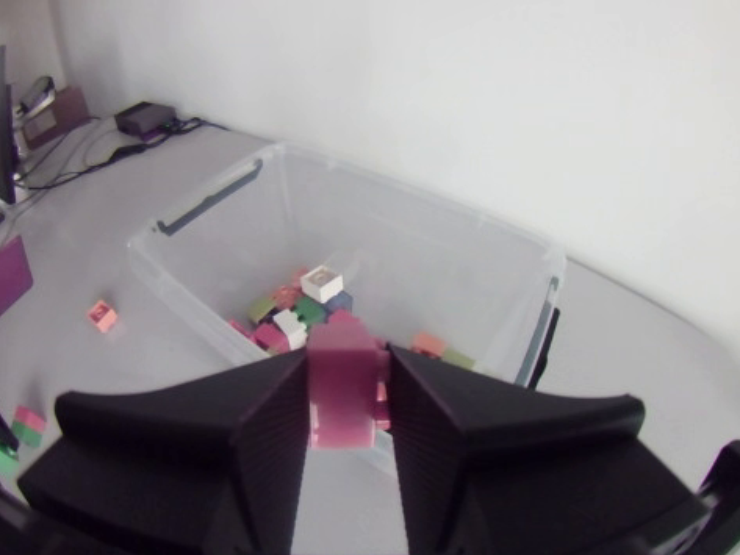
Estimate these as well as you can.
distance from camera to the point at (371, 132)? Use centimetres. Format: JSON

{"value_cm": 56.6}

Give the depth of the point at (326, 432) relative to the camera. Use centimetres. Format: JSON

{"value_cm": 9.8}

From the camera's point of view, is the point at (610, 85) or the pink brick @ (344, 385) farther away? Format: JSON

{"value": "point at (610, 85)"}

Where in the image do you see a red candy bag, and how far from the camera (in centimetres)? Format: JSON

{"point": null, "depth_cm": null}

